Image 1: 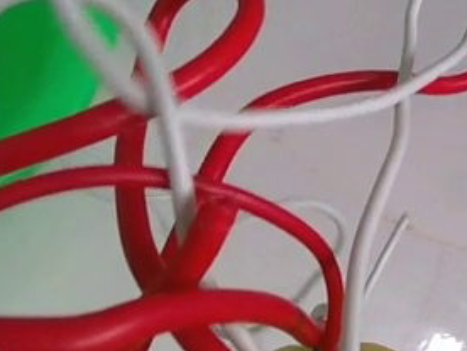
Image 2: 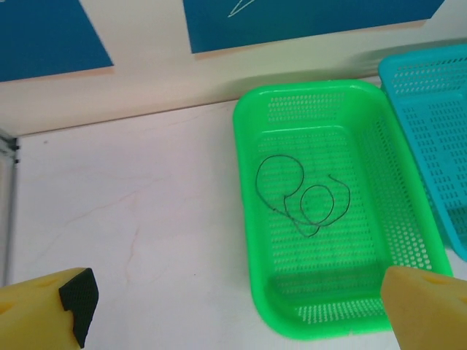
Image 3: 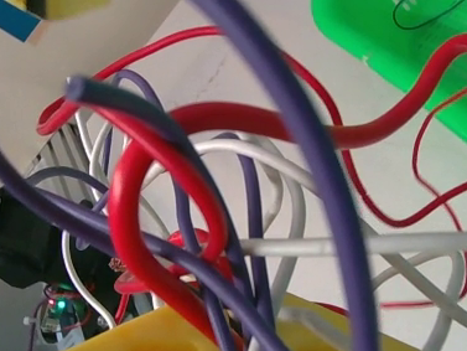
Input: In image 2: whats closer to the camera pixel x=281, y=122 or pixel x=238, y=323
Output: pixel x=238, y=323
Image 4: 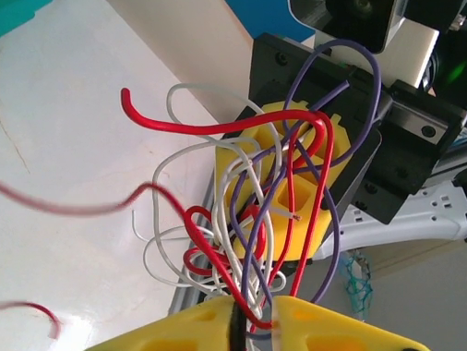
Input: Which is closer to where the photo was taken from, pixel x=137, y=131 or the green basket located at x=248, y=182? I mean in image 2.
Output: the green basket located at x=248, y=182
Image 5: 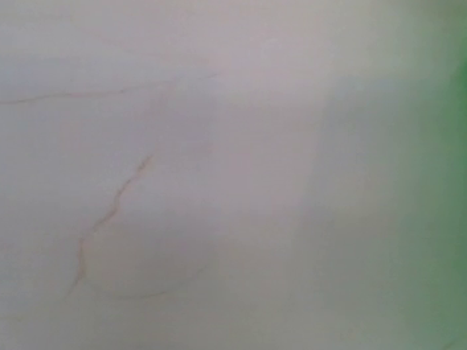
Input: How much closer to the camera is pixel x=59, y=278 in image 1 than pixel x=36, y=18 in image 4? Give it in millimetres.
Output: 170 mm
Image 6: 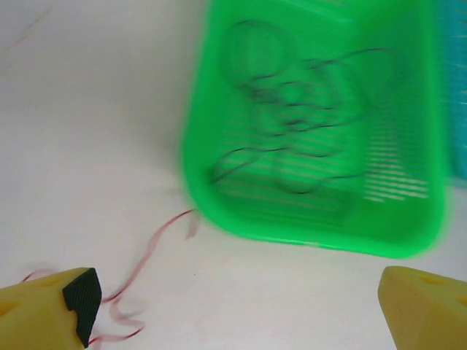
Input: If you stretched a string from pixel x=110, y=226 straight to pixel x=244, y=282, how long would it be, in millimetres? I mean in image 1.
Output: around 61 mm
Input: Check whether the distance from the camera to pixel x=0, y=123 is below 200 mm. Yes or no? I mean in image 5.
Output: no
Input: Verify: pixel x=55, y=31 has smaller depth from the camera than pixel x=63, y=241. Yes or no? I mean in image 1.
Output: yes
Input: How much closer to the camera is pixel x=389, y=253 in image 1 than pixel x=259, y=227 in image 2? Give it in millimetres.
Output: 170 mm
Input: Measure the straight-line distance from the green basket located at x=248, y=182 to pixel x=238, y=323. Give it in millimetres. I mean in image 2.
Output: around 217 mm
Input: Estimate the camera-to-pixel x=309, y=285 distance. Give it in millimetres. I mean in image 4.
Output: around 708 mm
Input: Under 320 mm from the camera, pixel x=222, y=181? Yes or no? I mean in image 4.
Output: yes
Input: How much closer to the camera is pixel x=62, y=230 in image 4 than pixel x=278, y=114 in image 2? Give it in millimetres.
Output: 145 mm
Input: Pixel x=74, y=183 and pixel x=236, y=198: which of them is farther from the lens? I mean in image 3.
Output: pixel x=74, y=183
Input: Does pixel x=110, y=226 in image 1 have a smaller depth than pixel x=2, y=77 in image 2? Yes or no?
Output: yes
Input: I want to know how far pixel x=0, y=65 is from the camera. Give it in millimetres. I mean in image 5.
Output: around 360 mm
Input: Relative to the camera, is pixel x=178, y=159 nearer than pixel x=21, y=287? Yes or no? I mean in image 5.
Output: no
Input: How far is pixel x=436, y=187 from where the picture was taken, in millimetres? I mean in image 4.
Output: around 428 mm
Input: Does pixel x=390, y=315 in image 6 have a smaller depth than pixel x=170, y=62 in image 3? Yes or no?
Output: yes
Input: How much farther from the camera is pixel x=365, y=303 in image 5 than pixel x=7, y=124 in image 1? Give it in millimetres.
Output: 65 mm
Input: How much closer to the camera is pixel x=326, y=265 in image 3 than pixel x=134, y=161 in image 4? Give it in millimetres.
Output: 93 mm
